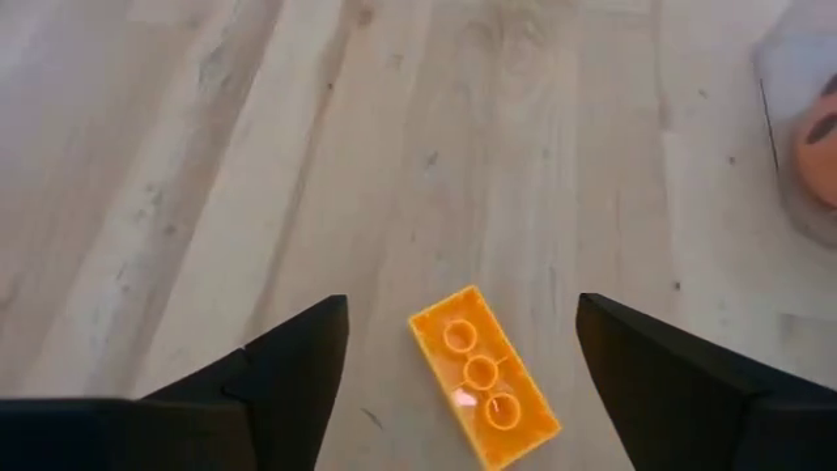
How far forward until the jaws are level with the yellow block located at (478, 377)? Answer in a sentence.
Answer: Counting only the direction the gripper points, the yellow block located at (478, 377) is ahead of the jaw tips by 4.1 centimetres.
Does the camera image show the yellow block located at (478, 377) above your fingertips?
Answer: No.
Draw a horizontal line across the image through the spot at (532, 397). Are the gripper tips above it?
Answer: Yes.
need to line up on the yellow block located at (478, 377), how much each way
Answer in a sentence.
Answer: The horizontal and vertical correction to target the yellow block located at (478, 377) is 1.3 centimetres right and 5.4 centimetres down.
